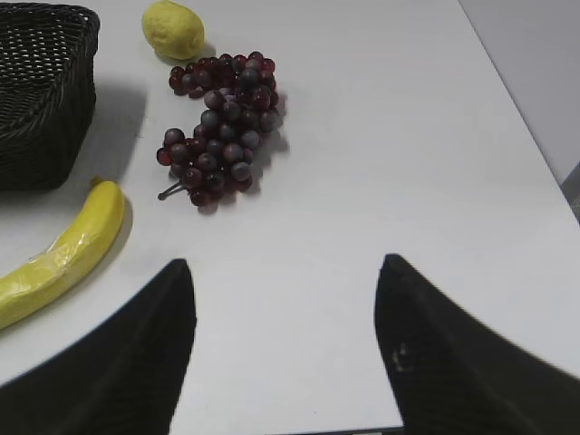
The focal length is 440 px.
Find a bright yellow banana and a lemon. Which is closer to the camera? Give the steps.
Bright yellow banana: pixel (63, 255), depth ≈ 36.4 cm
Lemon: pixel (173, 30), depth ≈ 52.7 cm
Compare the depths: 36.4 < 52.7
Closer to the camera: bright yellow banana
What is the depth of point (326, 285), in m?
0.370
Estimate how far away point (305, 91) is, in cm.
52.5
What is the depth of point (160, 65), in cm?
56.2
